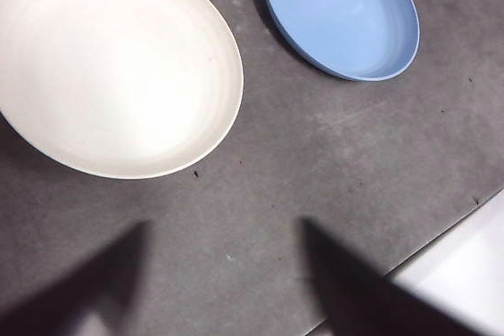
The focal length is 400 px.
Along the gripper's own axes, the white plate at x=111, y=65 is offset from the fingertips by 3.8 in left, 0.2 in up and 9.3 in forward.
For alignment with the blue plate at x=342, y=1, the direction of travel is right.
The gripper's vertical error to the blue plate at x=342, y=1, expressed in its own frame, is 1.9 in up.
